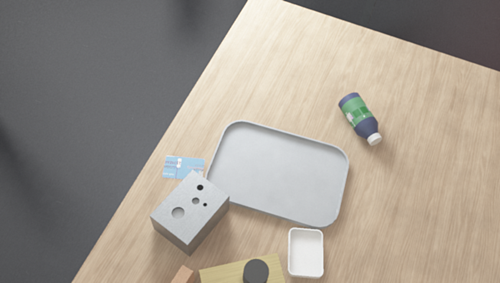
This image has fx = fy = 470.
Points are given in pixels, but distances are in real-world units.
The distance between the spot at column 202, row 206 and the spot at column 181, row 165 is 15.3 centimeters.
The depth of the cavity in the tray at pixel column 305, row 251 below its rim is 1.1 centimeters.
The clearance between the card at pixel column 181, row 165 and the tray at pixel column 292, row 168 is 0.7 centimeters.
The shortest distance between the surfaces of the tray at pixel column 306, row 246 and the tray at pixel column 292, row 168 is 0.6 centimeters.
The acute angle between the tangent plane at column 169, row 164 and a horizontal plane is 0°.
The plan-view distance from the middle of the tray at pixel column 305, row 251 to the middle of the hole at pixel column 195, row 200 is 23.2 centimeters.
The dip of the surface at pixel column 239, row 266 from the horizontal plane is 0°.
